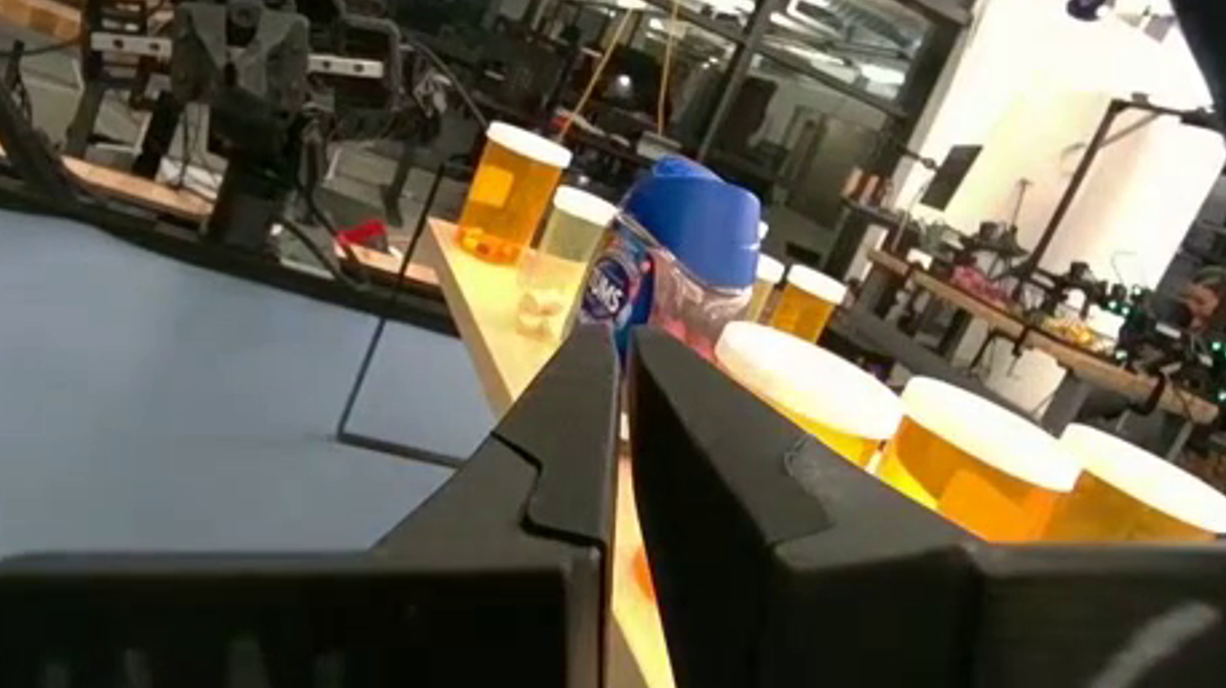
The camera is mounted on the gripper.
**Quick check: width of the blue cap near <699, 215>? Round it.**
2 in.

